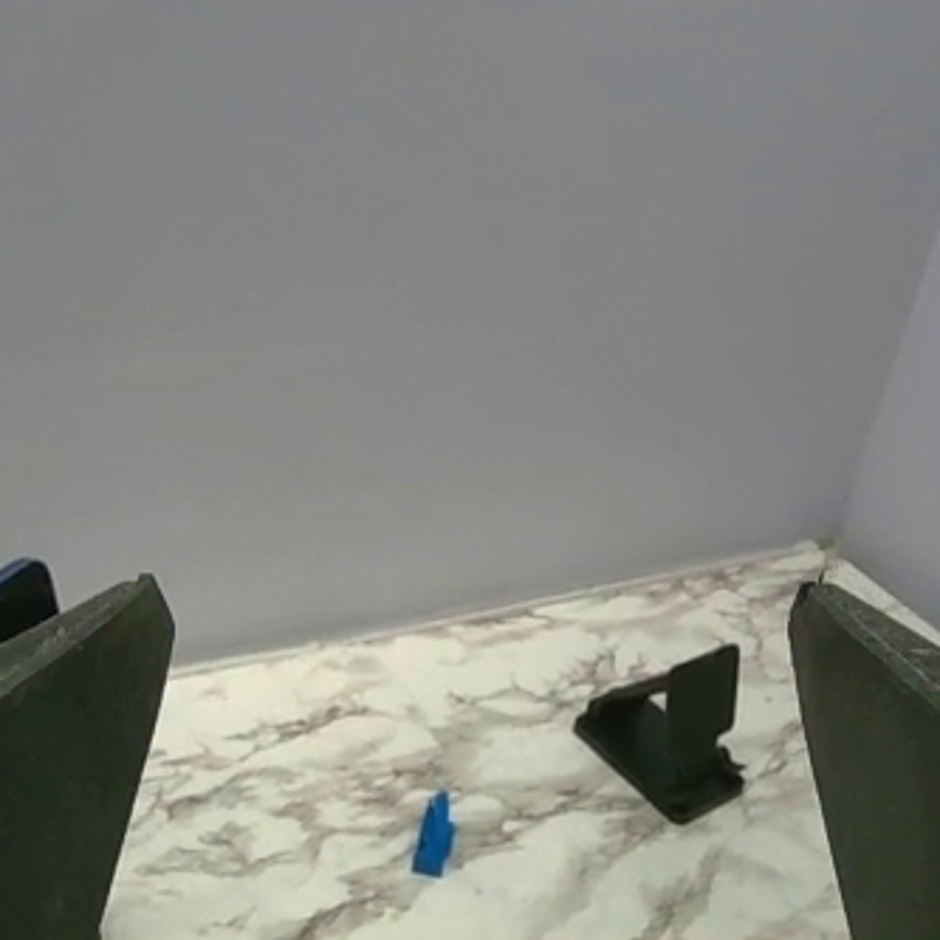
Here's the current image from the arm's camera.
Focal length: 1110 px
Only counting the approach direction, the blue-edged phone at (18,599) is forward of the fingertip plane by 175 mm.
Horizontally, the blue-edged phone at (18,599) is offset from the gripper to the left.
